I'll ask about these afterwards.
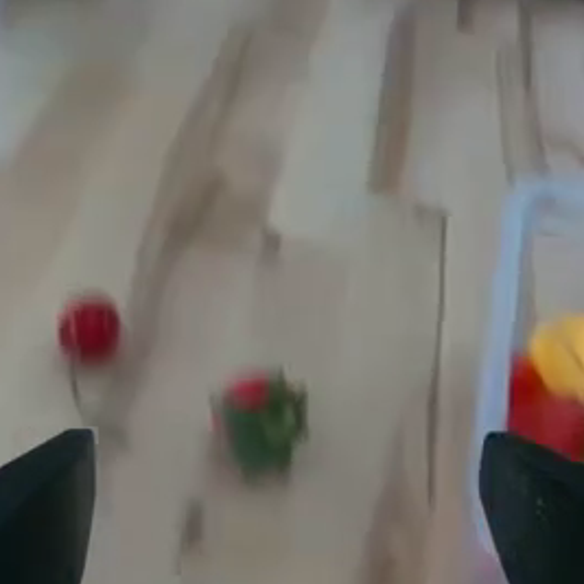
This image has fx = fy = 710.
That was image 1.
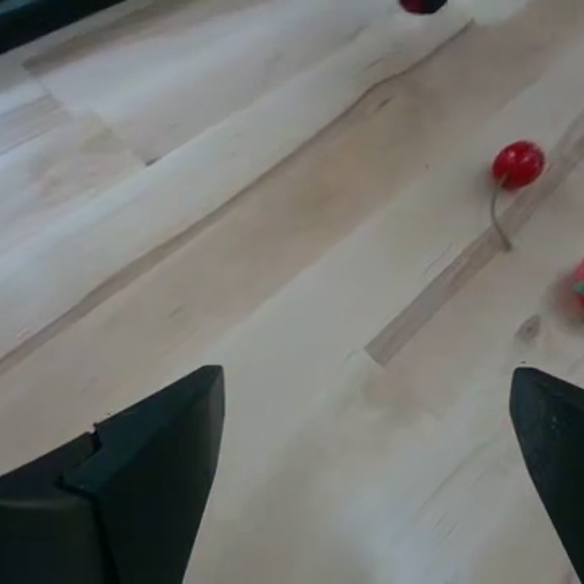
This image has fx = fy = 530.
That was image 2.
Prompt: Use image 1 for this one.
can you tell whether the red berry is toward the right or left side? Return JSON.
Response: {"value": "left"}

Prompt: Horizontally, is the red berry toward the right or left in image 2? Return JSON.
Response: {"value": "right"}

